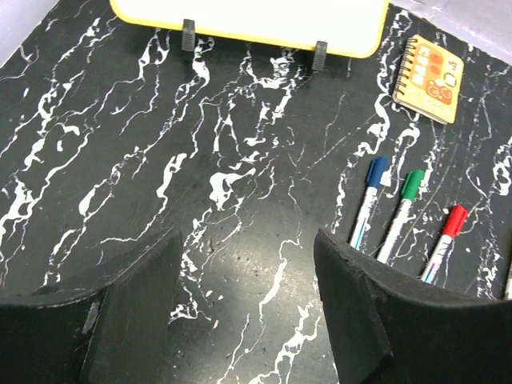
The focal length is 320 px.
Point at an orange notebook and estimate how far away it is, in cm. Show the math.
Location: (430, 78)
Opposite edges: (399, 69), (460, 87)
Size in pixels = √((460 - 399)² + (87 - 69)²) = 64 px
Real size ≈ 8.5 cm
Distance from the camera = focal length · real size / size in pixels = 320 · 8.5 / 64 = 42.5 cm
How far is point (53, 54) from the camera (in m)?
0.332
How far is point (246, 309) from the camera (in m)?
0.297
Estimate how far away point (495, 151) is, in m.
0.393
